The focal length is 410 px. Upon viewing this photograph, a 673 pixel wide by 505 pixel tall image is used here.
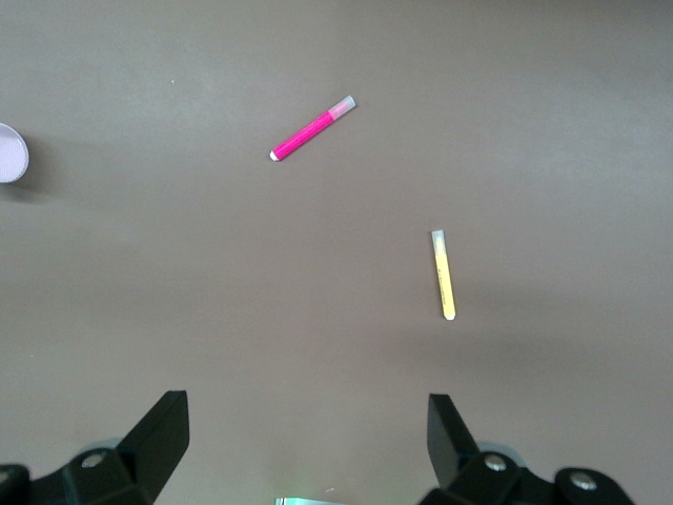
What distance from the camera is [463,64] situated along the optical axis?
21.14 inches

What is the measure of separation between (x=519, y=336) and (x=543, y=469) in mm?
235

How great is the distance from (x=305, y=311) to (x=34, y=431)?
0.490 metres

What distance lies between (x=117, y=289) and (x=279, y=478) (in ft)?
1.295

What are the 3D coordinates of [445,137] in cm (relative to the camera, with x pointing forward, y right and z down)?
(55.5, 14.5, -16.0)

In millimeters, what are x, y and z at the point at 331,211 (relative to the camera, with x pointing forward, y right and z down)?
(578, -11, -60)

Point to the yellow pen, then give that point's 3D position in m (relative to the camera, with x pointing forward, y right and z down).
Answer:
(443, 275), at (0.587, 0.150, 0.030)

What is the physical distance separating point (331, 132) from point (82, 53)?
0.351 m

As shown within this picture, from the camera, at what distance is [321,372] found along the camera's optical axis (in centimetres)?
62.5

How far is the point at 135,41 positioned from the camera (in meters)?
0.539

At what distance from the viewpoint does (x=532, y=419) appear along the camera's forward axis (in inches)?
24.93

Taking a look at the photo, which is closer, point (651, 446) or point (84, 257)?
point (84, 257)

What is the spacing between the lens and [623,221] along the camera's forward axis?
0.572 m

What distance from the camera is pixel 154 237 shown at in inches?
23.20

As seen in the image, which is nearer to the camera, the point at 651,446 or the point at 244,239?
the point at 244,239

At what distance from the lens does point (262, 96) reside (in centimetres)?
54.9

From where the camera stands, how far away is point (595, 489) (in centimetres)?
9.2
